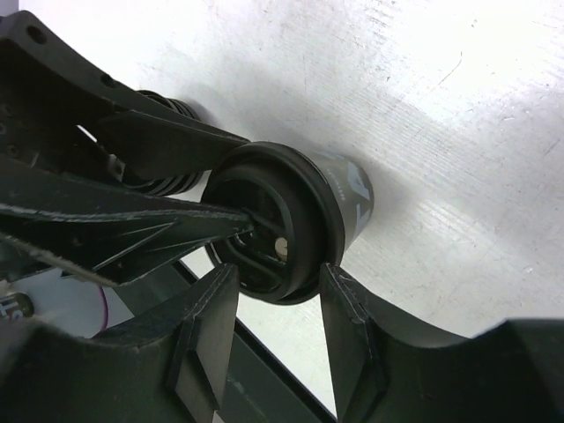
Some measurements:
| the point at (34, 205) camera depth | 0.123 m |
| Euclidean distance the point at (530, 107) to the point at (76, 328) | 0.704 m |
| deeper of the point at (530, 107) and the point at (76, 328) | The point at (76, 328) |
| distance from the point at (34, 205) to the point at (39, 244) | 0.024 m |
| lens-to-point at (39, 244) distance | 0.139 m |
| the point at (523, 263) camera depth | 0.204 m |
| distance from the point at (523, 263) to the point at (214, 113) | 0.261 m |
